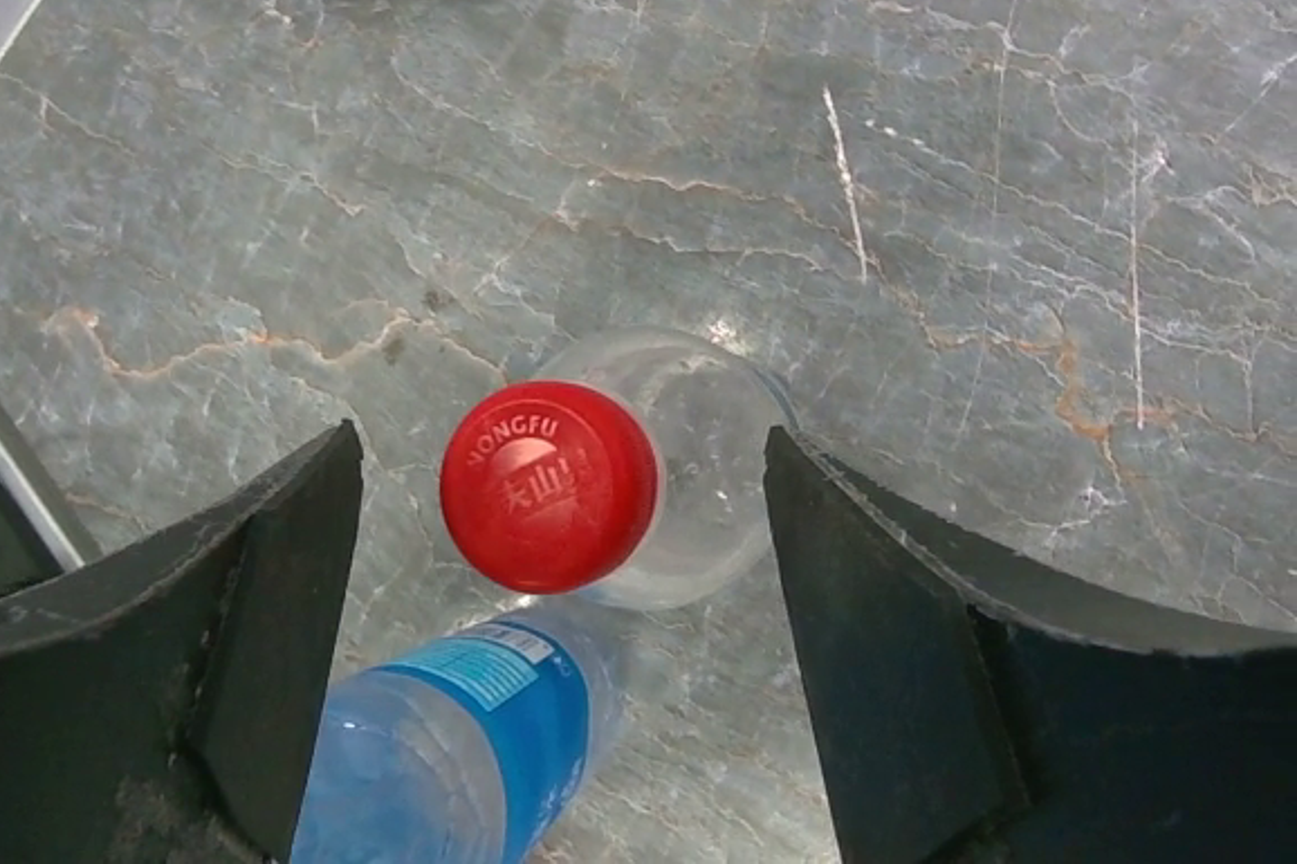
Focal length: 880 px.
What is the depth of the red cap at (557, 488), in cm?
13.0
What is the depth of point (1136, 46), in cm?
26.7
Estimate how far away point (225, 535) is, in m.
0.096
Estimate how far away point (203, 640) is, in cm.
8.5
